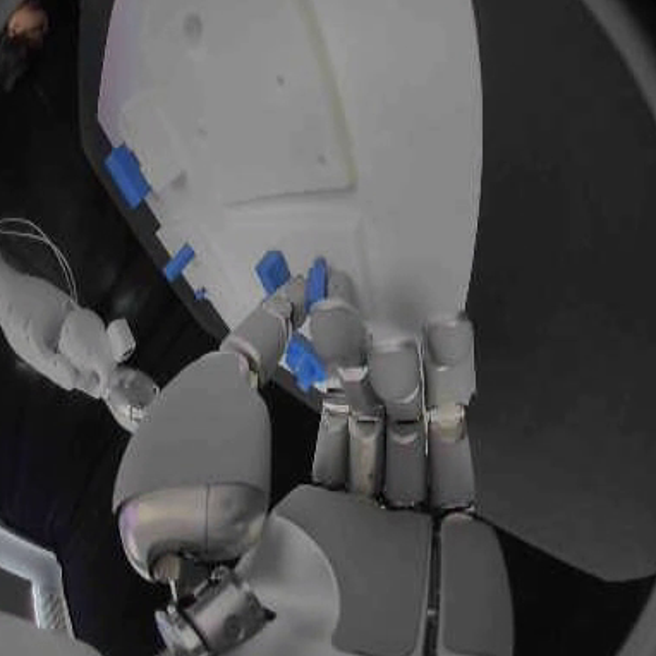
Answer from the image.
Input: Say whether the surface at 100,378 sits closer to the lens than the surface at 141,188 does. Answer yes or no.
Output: no
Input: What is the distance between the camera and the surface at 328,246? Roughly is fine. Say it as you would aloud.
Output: five inches
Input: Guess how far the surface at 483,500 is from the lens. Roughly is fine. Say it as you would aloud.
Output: nine inches
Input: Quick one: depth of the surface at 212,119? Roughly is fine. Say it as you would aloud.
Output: four inches
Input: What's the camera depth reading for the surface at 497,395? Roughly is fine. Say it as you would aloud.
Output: five inches
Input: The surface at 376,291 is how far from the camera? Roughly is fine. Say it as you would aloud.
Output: five inches
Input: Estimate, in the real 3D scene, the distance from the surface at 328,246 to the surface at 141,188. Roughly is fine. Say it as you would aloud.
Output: nine inches
